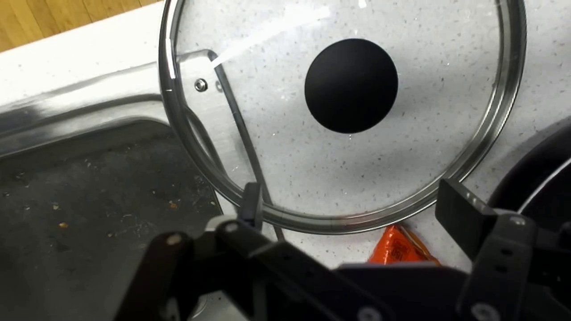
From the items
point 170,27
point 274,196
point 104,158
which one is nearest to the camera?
point 170,27

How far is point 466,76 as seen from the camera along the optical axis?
26.3cm

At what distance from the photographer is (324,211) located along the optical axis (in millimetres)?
309

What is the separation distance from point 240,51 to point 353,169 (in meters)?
0.140

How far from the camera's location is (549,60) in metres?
0.258

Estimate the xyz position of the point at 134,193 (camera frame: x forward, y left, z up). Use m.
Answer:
(0.451, 0.213, -0.051)

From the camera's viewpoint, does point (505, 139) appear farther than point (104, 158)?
No

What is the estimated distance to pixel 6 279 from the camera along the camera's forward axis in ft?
1.657

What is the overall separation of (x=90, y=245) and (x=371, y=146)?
0.441 m

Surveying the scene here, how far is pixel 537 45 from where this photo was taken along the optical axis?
0.834 feet

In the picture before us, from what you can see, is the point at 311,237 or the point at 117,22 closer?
the point at 117,22

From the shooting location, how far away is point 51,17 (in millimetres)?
1062

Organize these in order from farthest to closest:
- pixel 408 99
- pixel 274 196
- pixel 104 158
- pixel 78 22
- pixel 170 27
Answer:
pixel 78 22
pixel 104 158
pixel 274 196
pixel 408 99
pixel 170 27

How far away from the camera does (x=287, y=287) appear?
83 millimetres

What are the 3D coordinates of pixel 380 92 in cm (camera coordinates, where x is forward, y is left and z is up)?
(19.9, -5.6, 3.9)

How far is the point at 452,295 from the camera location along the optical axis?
8.2 cm

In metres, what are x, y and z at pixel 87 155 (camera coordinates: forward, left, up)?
(0.430, 0.266, 0.001)

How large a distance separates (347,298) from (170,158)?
0.397 m

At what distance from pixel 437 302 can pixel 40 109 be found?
327 mm

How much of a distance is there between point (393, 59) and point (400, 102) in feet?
0.117

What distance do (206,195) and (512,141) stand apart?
1.169ft

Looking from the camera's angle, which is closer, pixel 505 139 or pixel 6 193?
pixel 505 139

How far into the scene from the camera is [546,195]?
0.956 ft
